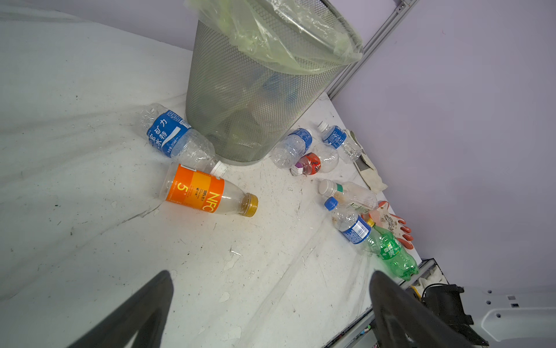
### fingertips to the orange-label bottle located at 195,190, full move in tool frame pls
0.114m left, 0.071m down, 0.195m forward

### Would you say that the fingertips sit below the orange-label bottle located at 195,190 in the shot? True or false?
true

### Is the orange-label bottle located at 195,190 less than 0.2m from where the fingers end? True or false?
false

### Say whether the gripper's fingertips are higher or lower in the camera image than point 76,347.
higher

